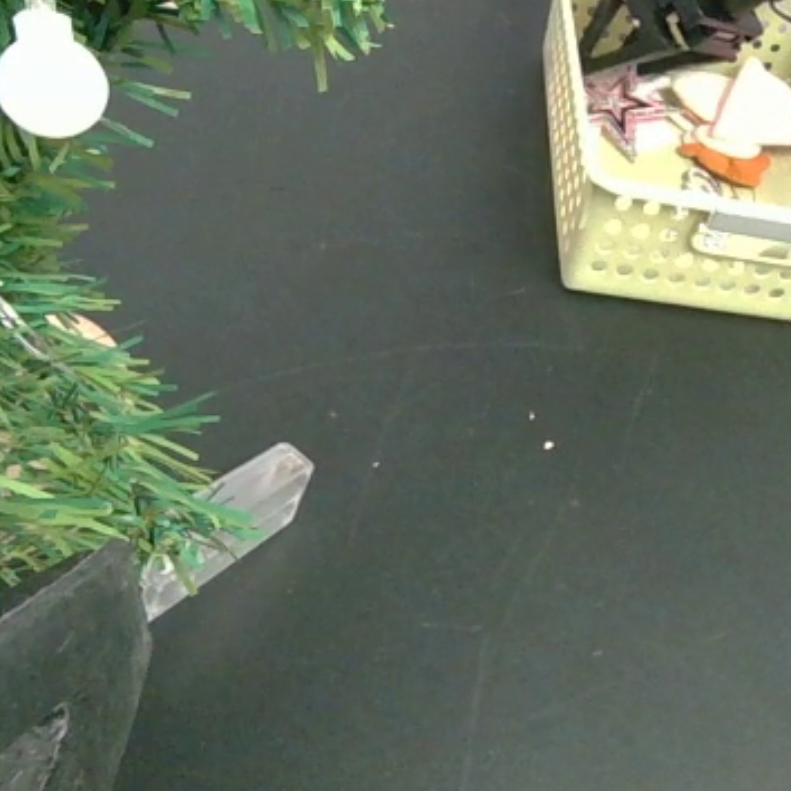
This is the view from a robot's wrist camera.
Question: I'd like the distance from the camera to the white bulb @ (52, 83). In inches, please.
Answer: about 5.2 inches

Question: open gripper how much for the white bulb @ (52, 83)? In inches, please.
Answer: about 0.6 inches

